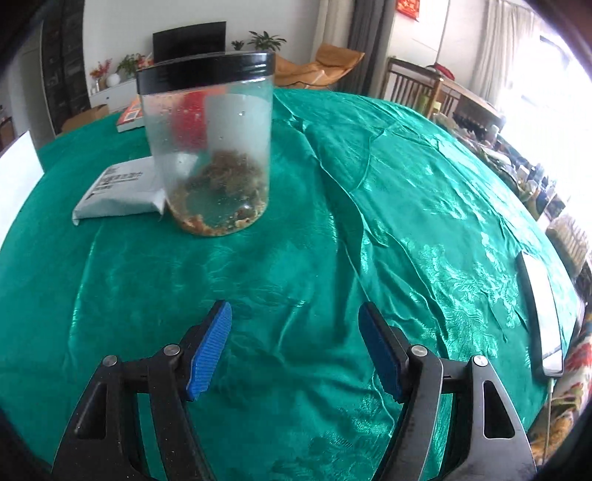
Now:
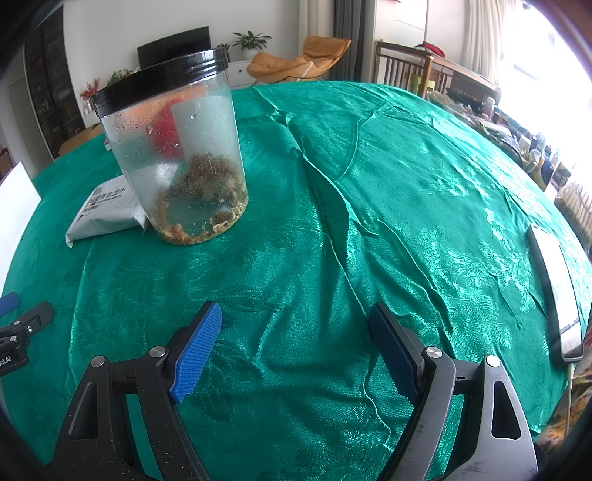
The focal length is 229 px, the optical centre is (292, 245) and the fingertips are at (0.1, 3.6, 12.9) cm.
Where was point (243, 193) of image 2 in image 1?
[265, 193]
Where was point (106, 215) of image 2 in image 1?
[122, 197]
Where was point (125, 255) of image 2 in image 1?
[139, 239]
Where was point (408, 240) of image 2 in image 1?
[412, 254]
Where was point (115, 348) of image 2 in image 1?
[126, 334]
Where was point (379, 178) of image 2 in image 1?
[388, 194]
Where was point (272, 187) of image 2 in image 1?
[291, 191]
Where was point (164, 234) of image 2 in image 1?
[184, 222]
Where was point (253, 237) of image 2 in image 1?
[275, 236]
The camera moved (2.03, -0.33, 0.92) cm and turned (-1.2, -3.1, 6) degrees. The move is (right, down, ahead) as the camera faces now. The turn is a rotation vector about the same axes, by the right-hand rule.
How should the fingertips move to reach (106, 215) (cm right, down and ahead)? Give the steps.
Match in image 1: (122, 197)
Lens distortion: too large to triangulate
Depth ≈ 14.3 cm
Right of the camera ≈ -15.6 cm
Down from the camera ≈ -2.5 cm
Offset = (right, down, depth) - fingertips = (-15.6, -2.5, 14.3) - (0.1, 3.6, 12.9) = (-15.7, -6.1, 1.4) cm
Between the fingers? no
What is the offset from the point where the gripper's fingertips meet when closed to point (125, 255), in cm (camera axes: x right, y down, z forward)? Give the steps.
Match in image 1: (139, 239)
Lens distortion: too large to triangulate
Depth ≈ 13.9 cm
Right of the camera ≈ -12.7 cm
Down from the camera ≈ 0.7 cm
Offset = (right, down, depth) - fingertips = (-12.7, 0.7, 13.9) - (0.1, 3.6, 12.9) = (-12.8, -2.9, 1.0) cm
Between the fingers? no
